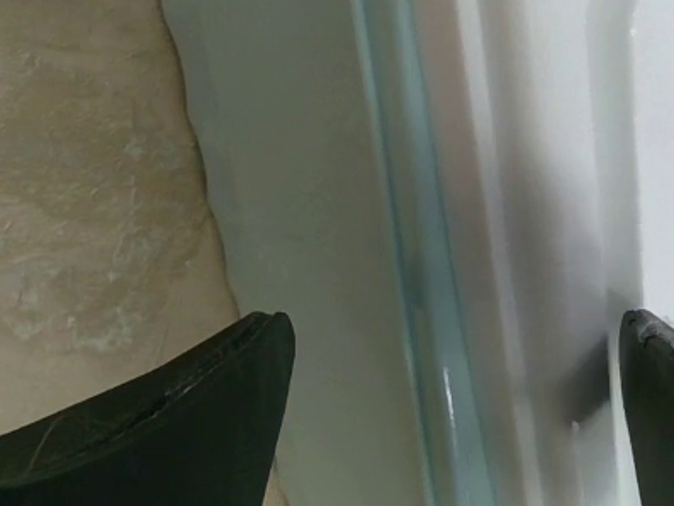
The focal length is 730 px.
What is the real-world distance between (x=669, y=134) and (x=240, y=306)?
170mm

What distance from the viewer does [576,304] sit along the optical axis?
12.8 centimetres

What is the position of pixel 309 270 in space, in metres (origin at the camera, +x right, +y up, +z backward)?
(-0.006, -0.004, -0.198)

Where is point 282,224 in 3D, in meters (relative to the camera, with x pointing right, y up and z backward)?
(-0.014, 0.008, -0.205)

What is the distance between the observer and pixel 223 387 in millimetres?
116

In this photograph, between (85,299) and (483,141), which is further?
(85,299)

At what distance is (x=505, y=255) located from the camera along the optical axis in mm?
122

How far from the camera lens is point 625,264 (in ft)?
0.442

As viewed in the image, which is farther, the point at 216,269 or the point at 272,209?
the point at 216,269

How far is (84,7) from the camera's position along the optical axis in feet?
0.738

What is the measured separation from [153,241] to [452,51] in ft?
0.551

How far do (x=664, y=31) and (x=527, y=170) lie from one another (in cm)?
4.4

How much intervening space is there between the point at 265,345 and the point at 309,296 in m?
0.068

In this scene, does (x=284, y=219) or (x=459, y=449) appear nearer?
(x=459, y=449)

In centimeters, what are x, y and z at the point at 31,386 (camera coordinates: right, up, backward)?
(-9.0, -4.0, -24.6)

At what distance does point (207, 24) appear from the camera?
205 mm

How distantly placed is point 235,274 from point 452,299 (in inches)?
5.53

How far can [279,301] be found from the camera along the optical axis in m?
0.228

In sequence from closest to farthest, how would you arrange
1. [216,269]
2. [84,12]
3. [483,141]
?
1. [483,141]
2. [84,12]
3. [216,269]

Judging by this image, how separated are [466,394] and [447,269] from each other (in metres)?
0.026

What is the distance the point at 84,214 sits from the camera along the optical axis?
0.792ft

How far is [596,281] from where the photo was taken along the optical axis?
130 millimetres

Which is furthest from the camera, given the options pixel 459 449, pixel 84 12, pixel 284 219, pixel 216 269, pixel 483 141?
pixel 216 269
